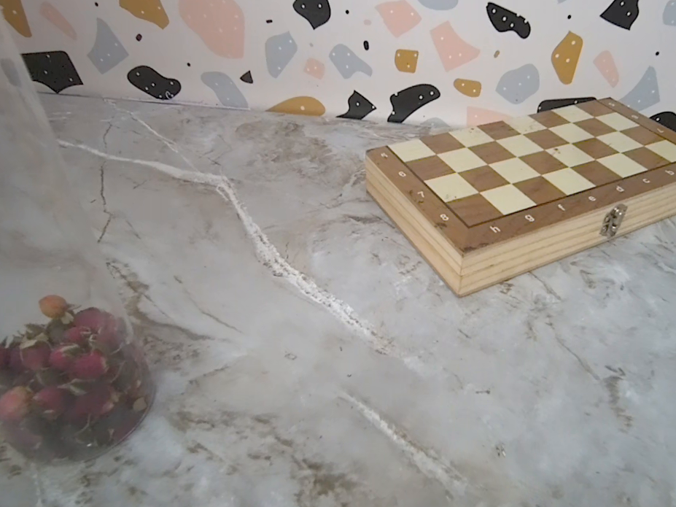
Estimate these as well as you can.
delta depth point (494, 143) vs point (219, 434)? Use inches. A rough figure will do. Answer in JSON.
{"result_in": 5}
delta depth point (186, 315) vs the dried flower tea at (65, 376)? Use inches. A rough figure will do. Answer in JSON.
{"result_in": 3}
delta depth point (441, 231) vs point (231, 480)? Use inches. A rough figure will do. Answer in JSON.
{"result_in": 3}
How far is point (333, 288) from me, looking through this camera? Use inches. A rough figure will do. Answer in JSON.
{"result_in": 11}
camera to point (666, 122) distance pls
Use inches. A rough figure will do. Answer in JSON.
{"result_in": 17}
